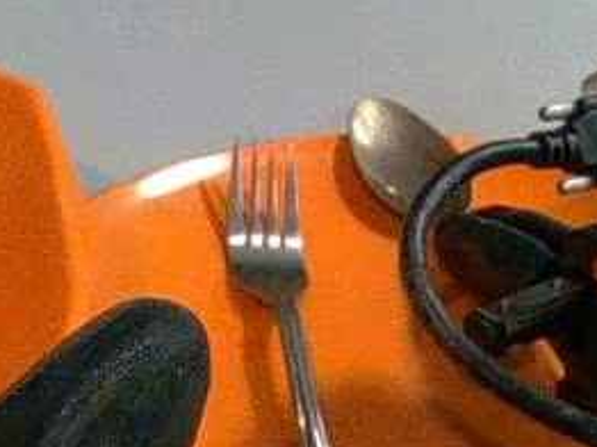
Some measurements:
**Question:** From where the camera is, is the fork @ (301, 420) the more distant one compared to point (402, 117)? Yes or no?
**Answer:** no

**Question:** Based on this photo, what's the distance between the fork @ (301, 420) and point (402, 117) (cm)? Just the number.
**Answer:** 14.7

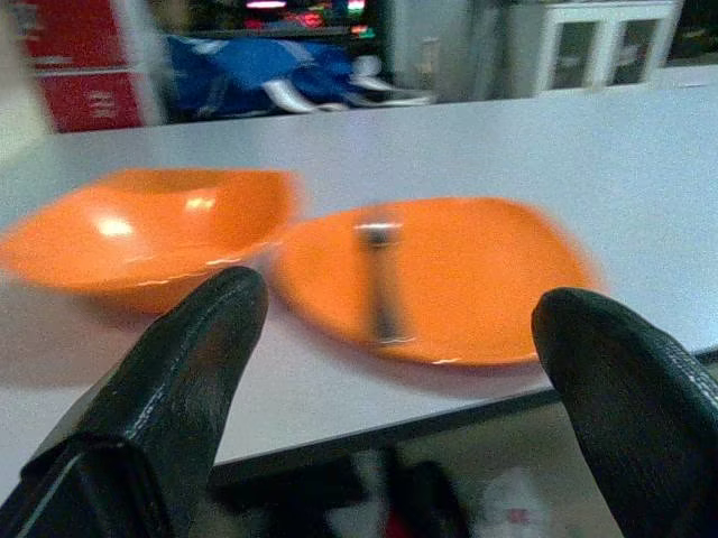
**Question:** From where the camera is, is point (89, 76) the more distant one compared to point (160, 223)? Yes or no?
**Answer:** yes

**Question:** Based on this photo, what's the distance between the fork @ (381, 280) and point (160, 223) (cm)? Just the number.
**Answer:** 18.2

